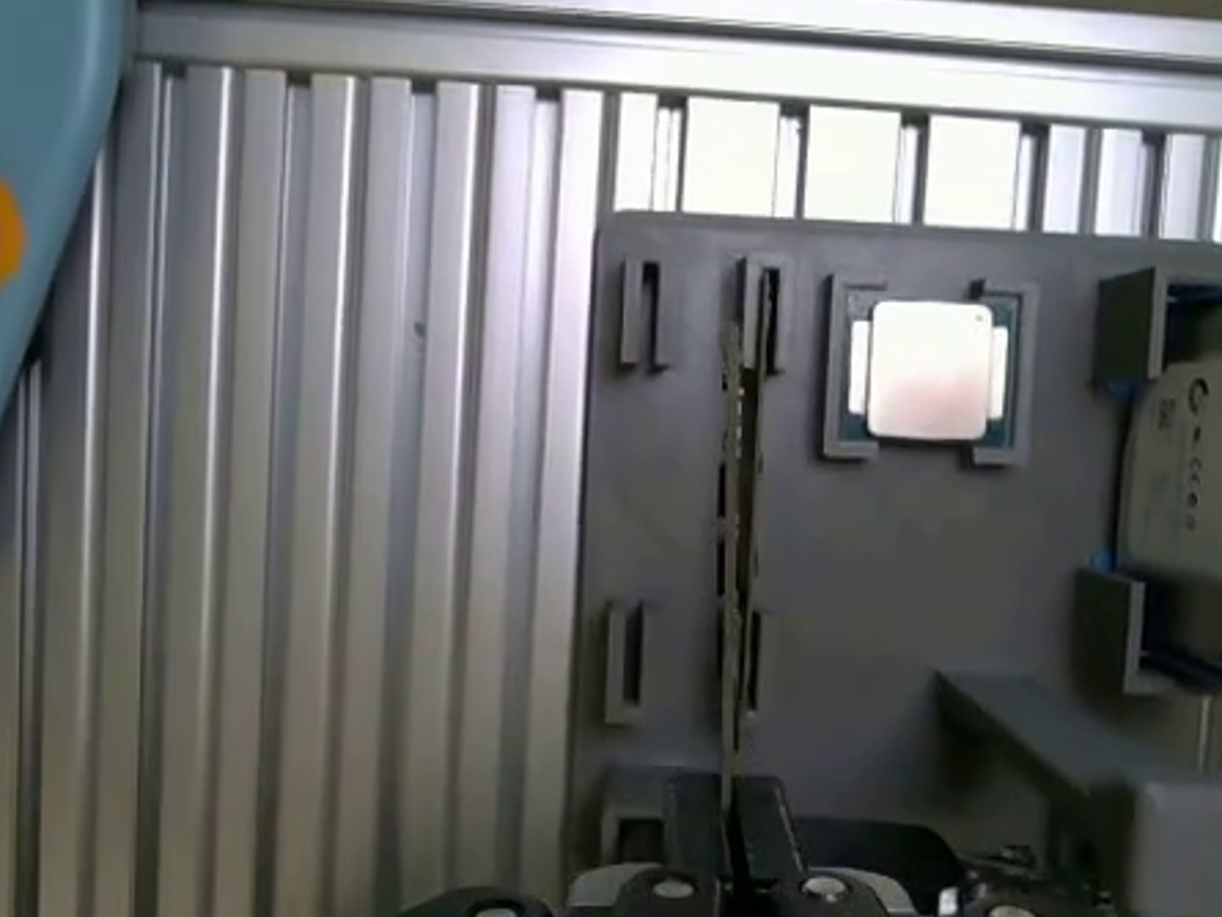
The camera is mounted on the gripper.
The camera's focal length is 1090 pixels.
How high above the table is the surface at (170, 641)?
0.0 inches
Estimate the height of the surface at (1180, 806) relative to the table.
5.7 inches
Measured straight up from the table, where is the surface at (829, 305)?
0.7 inches
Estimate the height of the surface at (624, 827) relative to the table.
1.5 inches
